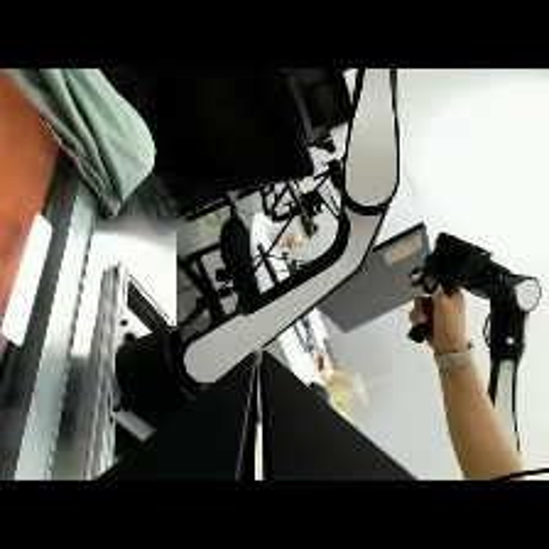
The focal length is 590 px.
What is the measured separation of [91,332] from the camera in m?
0.73

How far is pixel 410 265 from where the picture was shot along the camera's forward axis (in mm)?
1712

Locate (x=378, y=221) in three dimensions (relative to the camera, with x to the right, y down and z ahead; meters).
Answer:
(0.131, -0.066, 0.630)

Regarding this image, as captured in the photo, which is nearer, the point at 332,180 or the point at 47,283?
the point at 47,283

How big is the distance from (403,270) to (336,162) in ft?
5.16

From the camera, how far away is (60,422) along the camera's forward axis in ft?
2.00

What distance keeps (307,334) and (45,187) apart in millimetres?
1347

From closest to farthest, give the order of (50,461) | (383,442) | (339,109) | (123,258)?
(50,461) → (123,258) → (339,109) → (383,442)

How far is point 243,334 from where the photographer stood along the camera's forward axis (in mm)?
686

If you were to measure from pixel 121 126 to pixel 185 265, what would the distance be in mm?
2042

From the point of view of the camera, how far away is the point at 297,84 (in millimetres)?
1503

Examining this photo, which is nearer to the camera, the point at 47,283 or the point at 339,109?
the point at 47,283

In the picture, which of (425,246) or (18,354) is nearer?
(18,354)

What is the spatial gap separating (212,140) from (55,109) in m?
0.84

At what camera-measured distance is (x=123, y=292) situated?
805 mm

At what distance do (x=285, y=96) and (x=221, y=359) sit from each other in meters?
0.99

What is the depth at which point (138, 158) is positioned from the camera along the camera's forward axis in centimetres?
90.3

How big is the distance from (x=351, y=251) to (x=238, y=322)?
0.15 m

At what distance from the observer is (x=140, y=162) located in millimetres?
909

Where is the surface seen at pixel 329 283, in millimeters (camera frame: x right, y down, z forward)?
(82, 0, 660)

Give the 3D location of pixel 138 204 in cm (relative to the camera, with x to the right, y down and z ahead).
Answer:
(-20.3, -13.6, 101.4)

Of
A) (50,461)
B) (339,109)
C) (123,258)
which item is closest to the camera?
(50,461)

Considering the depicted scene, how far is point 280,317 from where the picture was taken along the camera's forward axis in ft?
2.22
